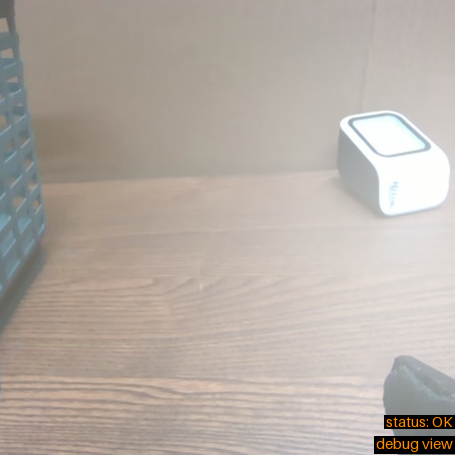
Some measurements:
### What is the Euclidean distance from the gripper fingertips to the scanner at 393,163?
The fingertips are 0.434 metres from the scanner at 393,163.

